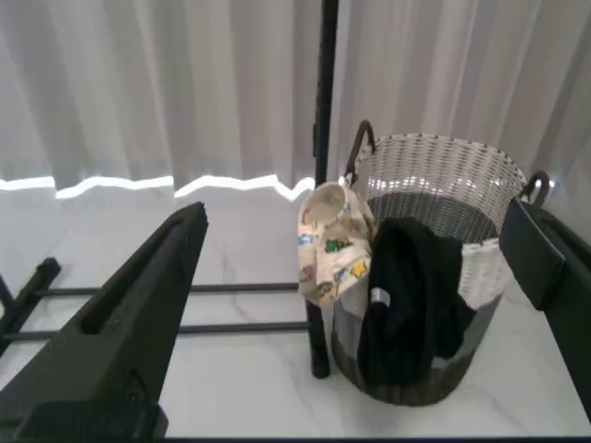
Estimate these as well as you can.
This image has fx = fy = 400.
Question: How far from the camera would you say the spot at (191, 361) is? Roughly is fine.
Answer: approximately 0.9m

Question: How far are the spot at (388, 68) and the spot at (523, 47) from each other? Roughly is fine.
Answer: approximately 0.5m

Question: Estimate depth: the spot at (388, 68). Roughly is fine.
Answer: approximately 1.4m

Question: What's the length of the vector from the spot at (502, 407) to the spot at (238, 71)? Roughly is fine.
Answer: approximately 1.2m

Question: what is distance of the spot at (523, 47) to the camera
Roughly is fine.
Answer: approximately 1.3m

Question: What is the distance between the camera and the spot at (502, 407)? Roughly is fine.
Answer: approximately 0.8m

